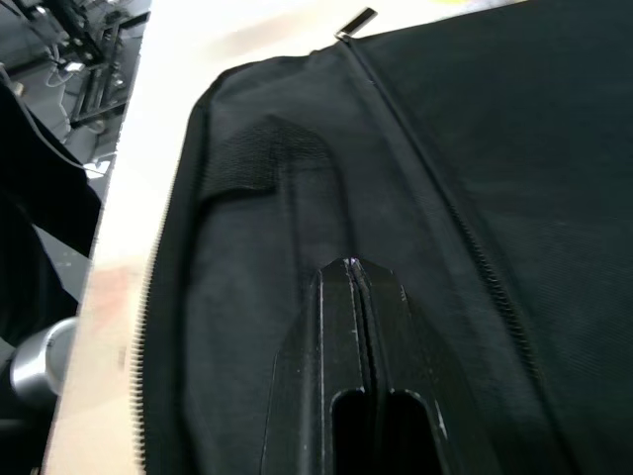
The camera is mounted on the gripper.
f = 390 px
Say whether the spot at <383, 225> sits closer to the lens than the spot at <236, 195> does. Yes or no? -> yes
Ranking the spot at <251, 254> and the spot at <320, 325> by distance from the camera, which comes out farther? -> the spot at <251, 254>
What's the distance to the spot at <396, 329> from the camera position? No need to be exact. Don't use digits. -> three inches
